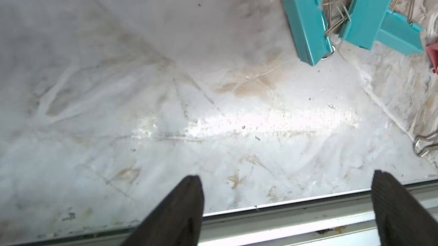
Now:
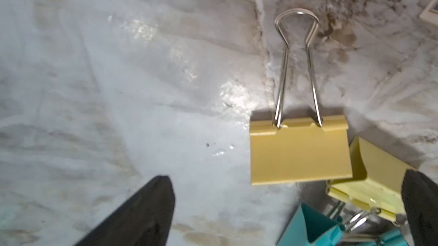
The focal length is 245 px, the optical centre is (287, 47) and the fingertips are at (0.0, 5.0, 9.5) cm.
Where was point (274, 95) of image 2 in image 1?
out of view
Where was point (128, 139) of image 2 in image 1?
[146, 36]
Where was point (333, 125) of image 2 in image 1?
out of view
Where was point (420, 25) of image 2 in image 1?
out of view
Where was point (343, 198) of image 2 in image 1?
out of view
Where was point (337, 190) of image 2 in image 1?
out of view
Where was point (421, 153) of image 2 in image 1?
out of view
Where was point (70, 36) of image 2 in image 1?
out of view
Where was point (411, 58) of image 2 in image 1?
out of view
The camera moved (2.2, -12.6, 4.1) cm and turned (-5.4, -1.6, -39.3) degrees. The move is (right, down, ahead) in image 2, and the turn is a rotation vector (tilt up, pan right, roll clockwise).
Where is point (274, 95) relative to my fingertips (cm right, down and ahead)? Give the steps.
In image 1: out of view, so can't triangulate
Depth ≈ 12.5 cm
Right of the camera ≈ -0.7 cm
Down from the camera ≈ 2.3 cm
From the fingertips = (right, down, depth) − fingertips = (-0.7, 2.3, 12.5) − (0.0, 5.0, 9.5) = (-0.7, -2.7, 3.0) cm
Would the fingertips close on that exact spot? no
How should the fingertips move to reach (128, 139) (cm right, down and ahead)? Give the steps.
In image 1: (146, 36)
Lens distortion: small
Without the rotation = (146, 36) rotated by (5.4, 1.6, 39.3) degrees = (198, -71)
Disparity in y = -71 − 139 = -210 px
Pixels from centre = -71 − 47 = -118 px
Depth = (focal length × move down − pixels from centre × move ahead) / disparity = (245 × (-12.6) − (-118) × 4.1) / (-210) = (-3087 − (-483.8)) / (-210) = -2603.2 / (-210) = 12.4 cm
Right of the camera ≈ -8.1 cm
Down from the camera ≈ 4.3 cm
From the fingertips = (right, down, depth) − fingertips = (-8.1, 4.3, 12.4) − (0.0, 5.0, 9.5) = (-8.1, -0.7, 2.9) cm
Would the fingertips close on that exact spot? no
